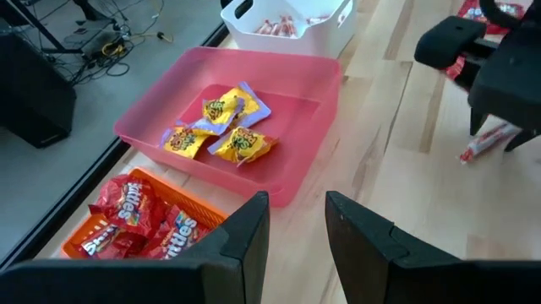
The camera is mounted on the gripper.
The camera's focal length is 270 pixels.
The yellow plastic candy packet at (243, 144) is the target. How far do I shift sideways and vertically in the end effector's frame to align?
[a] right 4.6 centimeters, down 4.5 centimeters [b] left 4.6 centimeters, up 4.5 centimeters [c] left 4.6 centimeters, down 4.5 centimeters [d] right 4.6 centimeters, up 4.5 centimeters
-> [c]
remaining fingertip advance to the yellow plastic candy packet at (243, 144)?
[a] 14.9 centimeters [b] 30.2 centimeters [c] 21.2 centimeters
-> [c]
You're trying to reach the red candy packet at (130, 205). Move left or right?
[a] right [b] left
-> [b]
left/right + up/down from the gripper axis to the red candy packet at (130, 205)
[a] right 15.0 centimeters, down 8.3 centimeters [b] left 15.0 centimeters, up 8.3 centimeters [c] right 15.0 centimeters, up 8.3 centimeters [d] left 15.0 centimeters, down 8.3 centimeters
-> [d]
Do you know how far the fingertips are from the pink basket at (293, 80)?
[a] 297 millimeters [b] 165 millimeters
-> [a]
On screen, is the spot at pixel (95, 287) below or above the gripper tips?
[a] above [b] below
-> [b]
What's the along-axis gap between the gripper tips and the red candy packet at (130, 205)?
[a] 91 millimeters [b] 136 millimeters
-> [b]
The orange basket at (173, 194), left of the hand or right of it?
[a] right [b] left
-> [b]
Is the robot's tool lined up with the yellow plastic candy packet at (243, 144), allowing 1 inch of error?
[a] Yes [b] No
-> [b]
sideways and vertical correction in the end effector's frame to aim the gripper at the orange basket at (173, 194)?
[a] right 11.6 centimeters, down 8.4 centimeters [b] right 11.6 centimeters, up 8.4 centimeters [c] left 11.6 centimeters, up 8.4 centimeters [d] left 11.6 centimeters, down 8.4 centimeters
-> [d]
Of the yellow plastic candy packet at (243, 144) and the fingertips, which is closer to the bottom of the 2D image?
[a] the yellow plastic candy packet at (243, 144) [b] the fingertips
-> [b]
